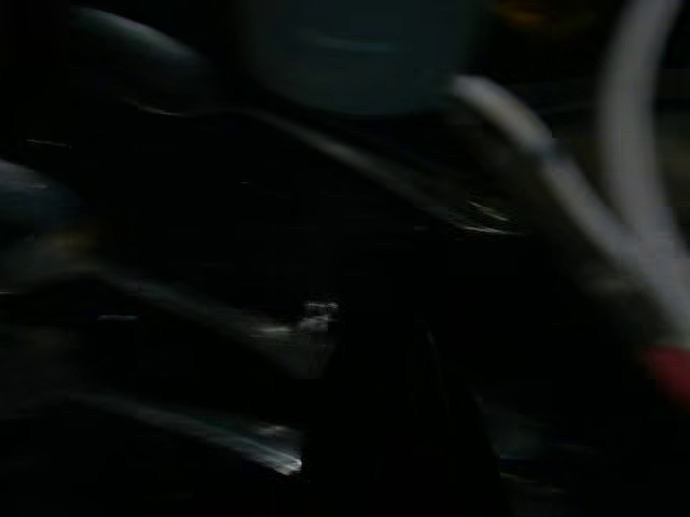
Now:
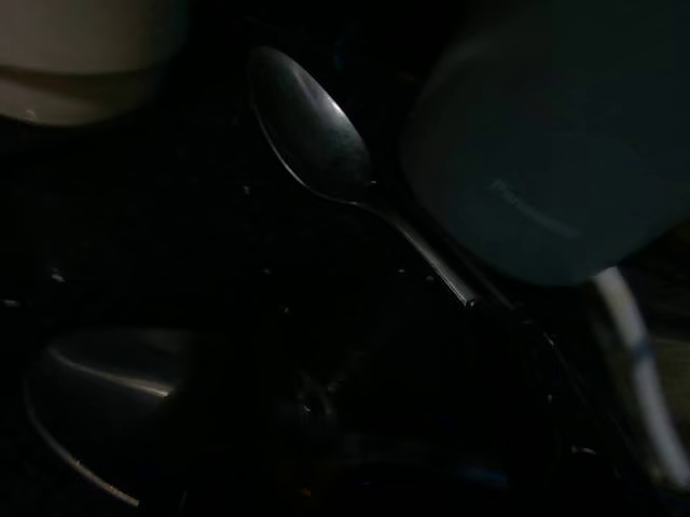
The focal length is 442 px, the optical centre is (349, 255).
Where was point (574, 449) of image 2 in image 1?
on the gripper
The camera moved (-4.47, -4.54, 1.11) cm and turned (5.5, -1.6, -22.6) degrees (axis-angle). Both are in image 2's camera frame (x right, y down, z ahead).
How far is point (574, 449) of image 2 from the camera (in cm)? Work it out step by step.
In image 1: it moves with the camera, so can't triangulate
Depth ≈ 6.5 cm
